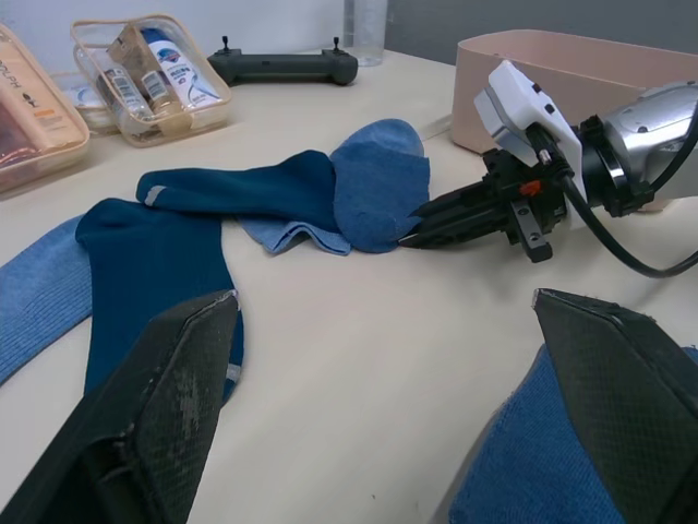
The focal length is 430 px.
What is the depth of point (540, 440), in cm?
18.2
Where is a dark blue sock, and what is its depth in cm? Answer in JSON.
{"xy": [295, 190], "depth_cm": 35.0}
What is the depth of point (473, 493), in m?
0.164
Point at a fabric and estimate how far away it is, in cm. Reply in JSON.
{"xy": [275, 234], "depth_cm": 30.7}
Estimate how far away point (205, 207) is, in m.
0.317
